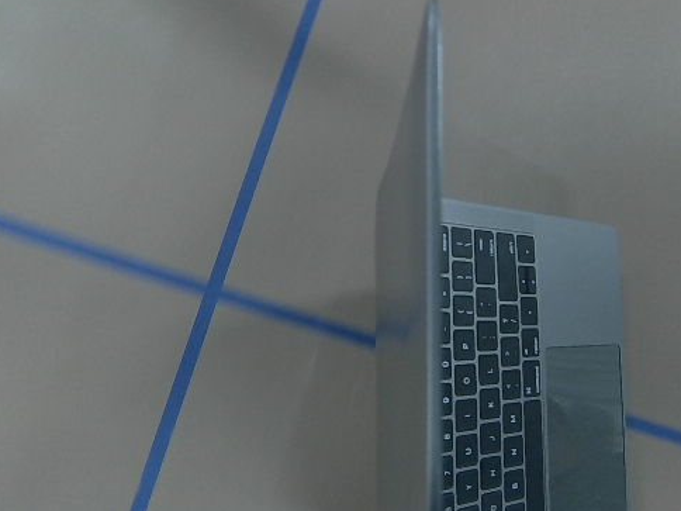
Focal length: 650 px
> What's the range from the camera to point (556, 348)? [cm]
roughly 46.2 cm
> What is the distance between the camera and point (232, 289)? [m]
roughly 0.454 m
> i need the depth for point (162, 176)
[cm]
roughly 45.9 cm
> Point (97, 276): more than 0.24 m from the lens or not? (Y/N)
Y
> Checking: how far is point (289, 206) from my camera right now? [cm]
roughly 46.5 cm
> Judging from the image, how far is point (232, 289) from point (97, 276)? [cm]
roughly 8.9 cm
